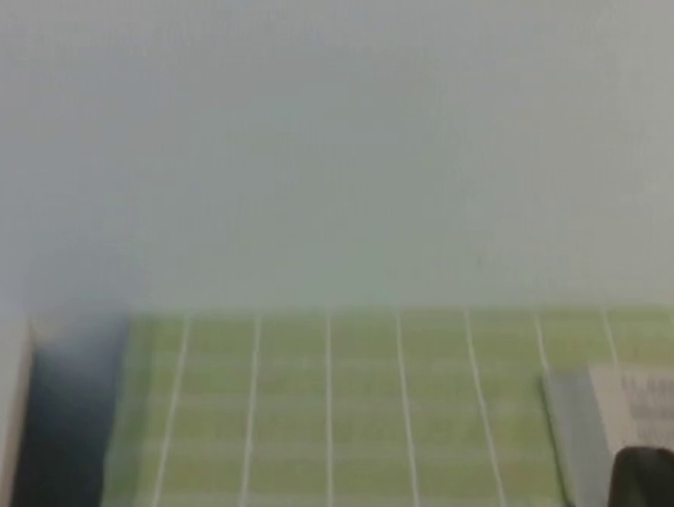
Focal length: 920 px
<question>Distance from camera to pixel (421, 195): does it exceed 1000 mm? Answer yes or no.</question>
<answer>No</answer>
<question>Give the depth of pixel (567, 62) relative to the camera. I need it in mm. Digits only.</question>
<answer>536</answer>
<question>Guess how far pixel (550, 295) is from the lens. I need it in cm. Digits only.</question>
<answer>66.3</answer>
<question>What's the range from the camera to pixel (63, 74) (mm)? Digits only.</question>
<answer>525</answer>
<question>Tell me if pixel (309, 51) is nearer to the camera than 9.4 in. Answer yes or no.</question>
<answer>No</answer>
